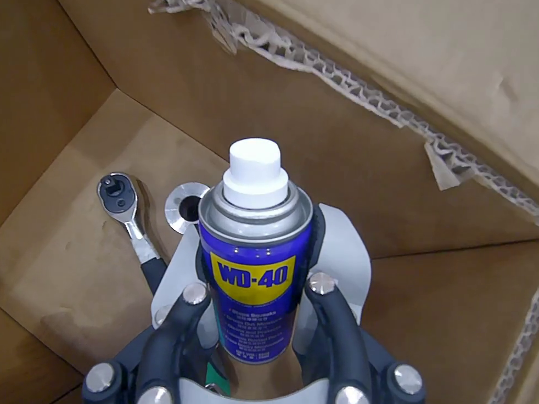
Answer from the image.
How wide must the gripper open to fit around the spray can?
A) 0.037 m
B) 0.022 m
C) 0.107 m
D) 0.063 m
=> A) 0.037 m
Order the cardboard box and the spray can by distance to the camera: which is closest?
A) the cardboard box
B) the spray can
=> B) the spray can
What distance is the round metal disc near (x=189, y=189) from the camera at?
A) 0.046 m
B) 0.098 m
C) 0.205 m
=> C) 0.205 m
